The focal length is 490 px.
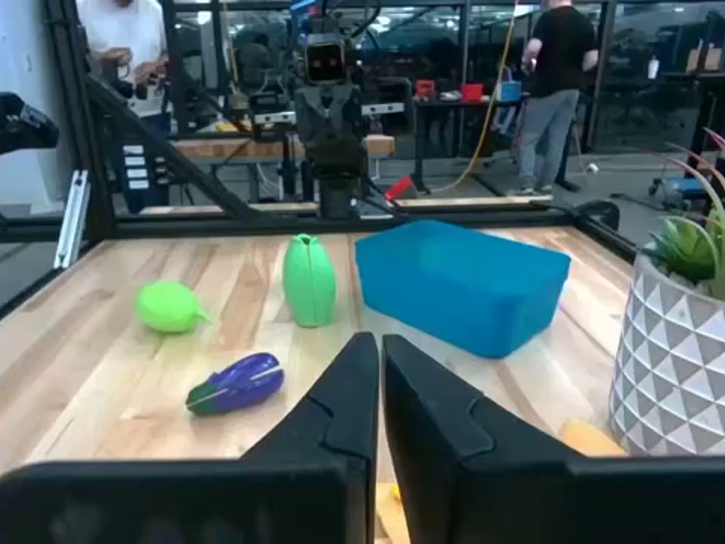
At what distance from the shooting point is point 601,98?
4.842 metres

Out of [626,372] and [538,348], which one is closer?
[626,372]

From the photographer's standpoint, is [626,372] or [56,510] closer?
[56,510]

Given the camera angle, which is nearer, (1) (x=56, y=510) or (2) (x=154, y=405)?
(1) (x=56, y=510)

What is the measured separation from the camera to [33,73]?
3409 millimetres

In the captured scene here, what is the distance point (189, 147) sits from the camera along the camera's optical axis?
1.703 m

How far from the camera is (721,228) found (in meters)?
0.262

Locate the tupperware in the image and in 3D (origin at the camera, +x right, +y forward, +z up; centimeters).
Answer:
(458, 283), at (8.3, 43.0, -1.0)

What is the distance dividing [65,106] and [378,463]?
650 millimetres

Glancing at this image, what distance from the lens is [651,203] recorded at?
4.020 metres

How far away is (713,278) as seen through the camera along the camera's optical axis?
27.1 centimetres

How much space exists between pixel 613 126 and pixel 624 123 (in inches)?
3.72

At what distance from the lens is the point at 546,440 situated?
65 mm

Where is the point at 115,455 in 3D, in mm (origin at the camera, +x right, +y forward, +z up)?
(-166, 321, -123)

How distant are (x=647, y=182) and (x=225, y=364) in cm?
512.5

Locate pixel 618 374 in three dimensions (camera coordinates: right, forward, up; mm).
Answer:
(170, 331, -68)

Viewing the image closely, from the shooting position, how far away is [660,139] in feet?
16.085

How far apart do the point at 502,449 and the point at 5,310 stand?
0.612m
